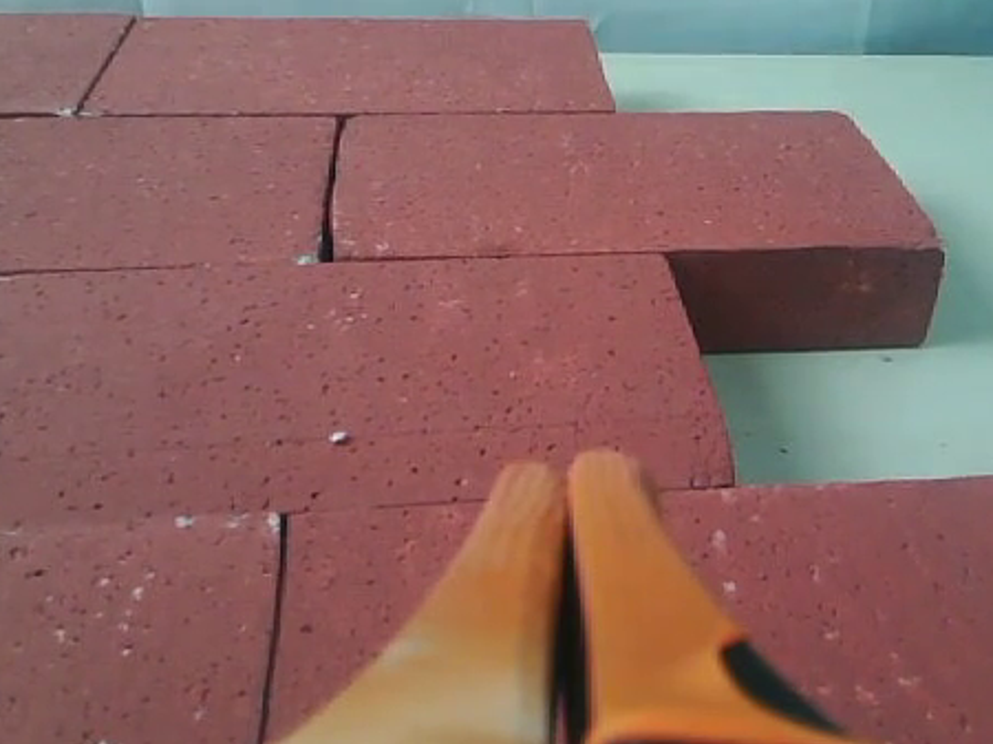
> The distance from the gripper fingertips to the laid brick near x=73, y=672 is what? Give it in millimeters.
About 172 millimetres
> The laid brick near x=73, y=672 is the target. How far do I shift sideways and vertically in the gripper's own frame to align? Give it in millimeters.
108 millimetres left / 97 millimetres down
